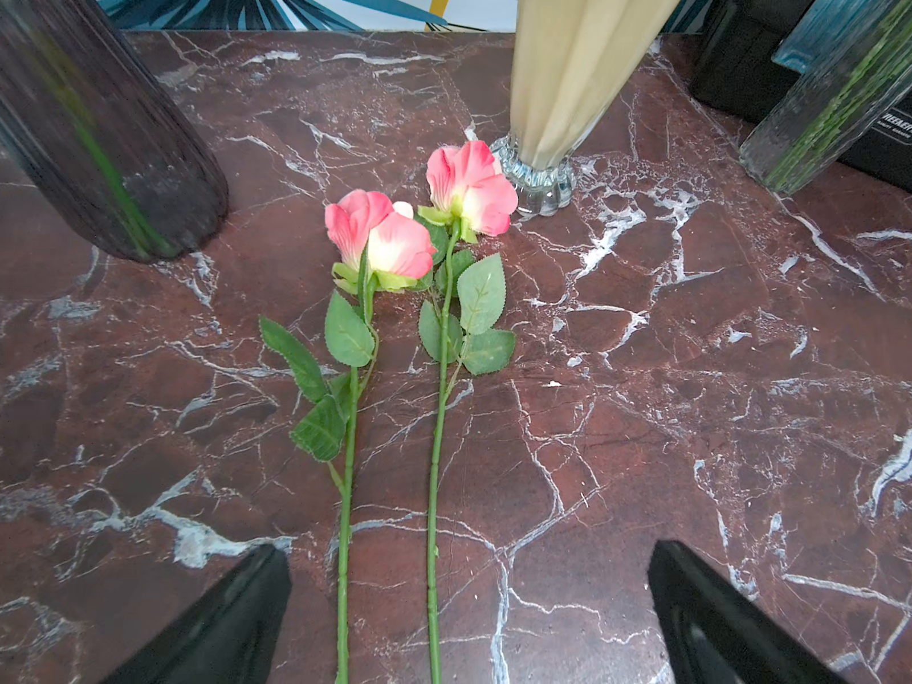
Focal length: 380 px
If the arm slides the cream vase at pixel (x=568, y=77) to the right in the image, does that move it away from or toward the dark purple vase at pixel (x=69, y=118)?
Away from
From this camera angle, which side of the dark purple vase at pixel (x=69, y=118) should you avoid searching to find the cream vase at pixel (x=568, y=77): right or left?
Left
